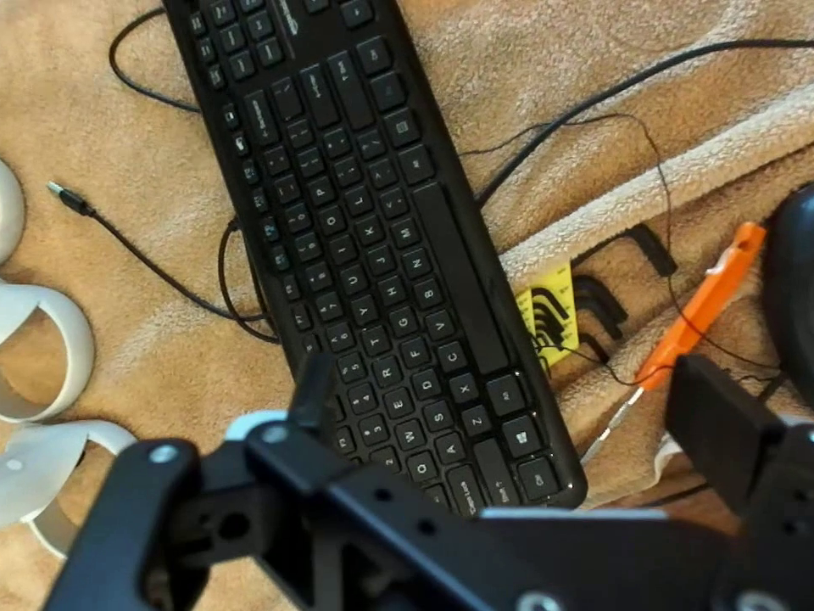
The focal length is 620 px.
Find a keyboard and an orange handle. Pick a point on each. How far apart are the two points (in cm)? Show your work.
Keyboard: at (387, 291), depth ≈ 35.8 cm
Orange handle: at (726, 274), depth ≈ 32.7 cm
Gap in the image plane ≈ 17.8 cm
Depth gap = 35.8 − 32.7 = 3.1 cm
Straight-line distance = √(gap in the image plane² + depth gap²) = √(17.8² + 3.1²) = 18.1 cm
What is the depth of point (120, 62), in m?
0.433
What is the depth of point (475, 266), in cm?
35.5
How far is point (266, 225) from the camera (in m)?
0.374
